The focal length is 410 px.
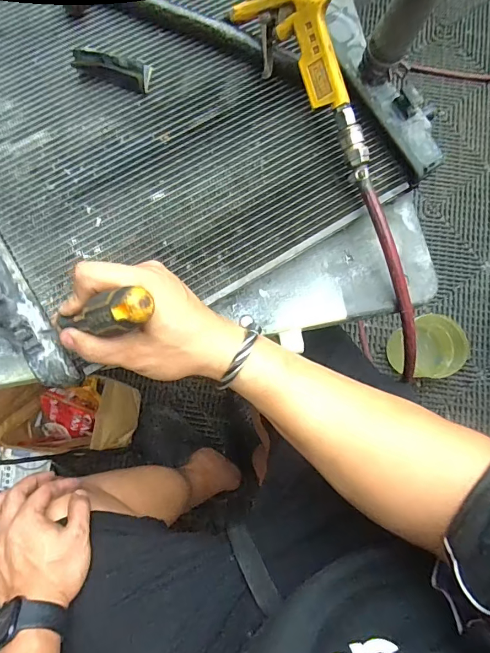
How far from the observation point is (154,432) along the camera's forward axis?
94.5 cm

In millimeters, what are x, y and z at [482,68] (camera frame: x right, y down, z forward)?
(708, -773, 1224)

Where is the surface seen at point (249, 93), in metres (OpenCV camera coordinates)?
(0.004, -0.240, 0.417)

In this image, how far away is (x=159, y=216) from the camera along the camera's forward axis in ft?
1.287

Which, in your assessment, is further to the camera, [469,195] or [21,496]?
[469,195]

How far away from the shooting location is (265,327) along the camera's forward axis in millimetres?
417

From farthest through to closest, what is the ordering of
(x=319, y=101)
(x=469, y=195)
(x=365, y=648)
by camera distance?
1. (x=469, y=195)
2. (x=319, y=101)
3. (x=365, y=648)

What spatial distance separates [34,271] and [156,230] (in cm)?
11.9

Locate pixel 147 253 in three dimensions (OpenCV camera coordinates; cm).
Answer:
(-9.2, -7.0, 38.7)

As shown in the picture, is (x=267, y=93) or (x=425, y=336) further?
(x=425, y=336)

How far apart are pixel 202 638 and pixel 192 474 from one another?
38.3 centimetres

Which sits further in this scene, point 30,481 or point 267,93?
point 30,481

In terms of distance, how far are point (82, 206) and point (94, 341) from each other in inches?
6.68

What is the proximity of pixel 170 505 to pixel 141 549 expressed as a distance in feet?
0.667

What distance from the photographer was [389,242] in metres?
0.390

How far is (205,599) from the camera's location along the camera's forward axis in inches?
16.99

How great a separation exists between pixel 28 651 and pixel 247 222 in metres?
0.436

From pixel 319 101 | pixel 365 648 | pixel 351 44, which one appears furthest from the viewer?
pixel 351 44

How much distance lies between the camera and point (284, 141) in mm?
414

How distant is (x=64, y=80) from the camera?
0.409m

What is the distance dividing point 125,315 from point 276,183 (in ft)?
0.733

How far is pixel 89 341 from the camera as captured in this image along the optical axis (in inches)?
11.45

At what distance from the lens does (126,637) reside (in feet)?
1.380
